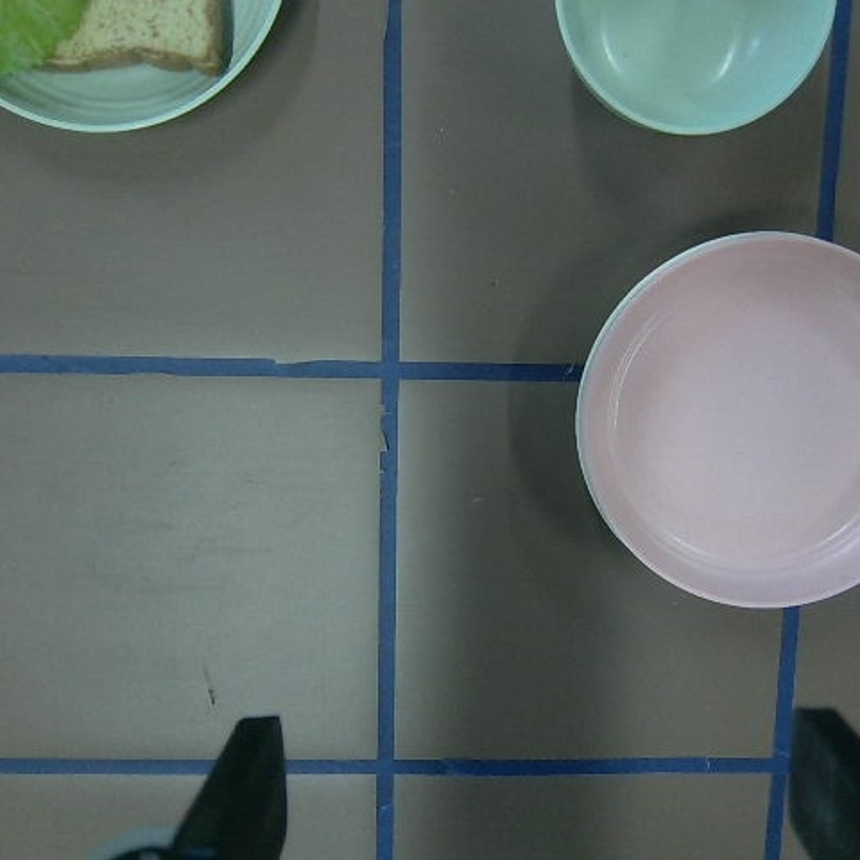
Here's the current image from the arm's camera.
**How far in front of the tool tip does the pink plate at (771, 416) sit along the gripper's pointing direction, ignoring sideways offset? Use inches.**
about 13 in

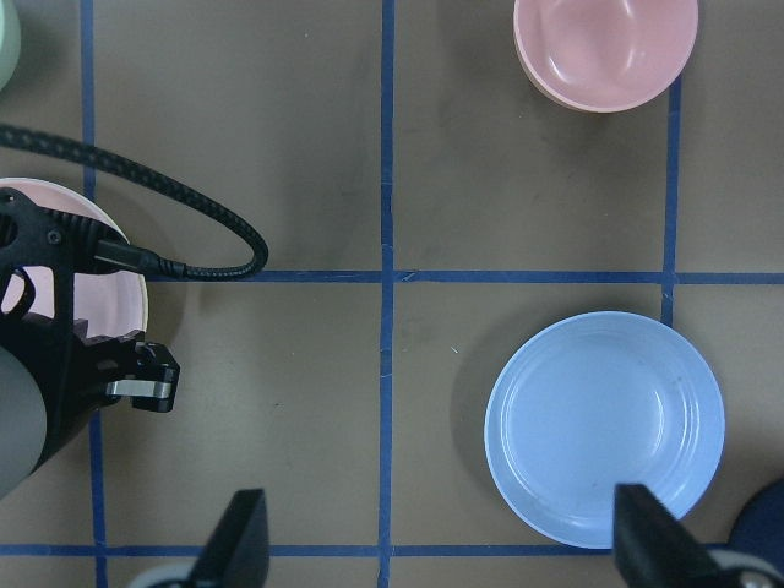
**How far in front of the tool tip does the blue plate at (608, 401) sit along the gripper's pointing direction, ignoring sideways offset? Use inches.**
about 13 in

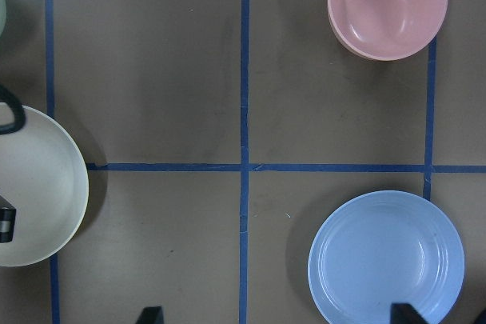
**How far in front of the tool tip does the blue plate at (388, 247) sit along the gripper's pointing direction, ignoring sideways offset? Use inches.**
about 13 in

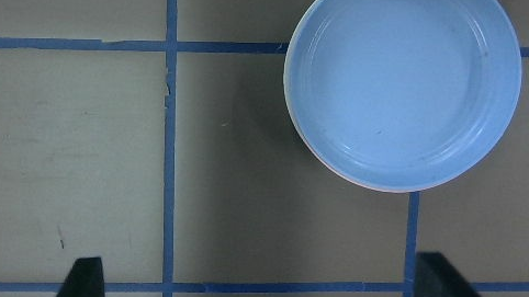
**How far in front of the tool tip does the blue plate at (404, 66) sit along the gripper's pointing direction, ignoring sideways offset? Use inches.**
about 13 in

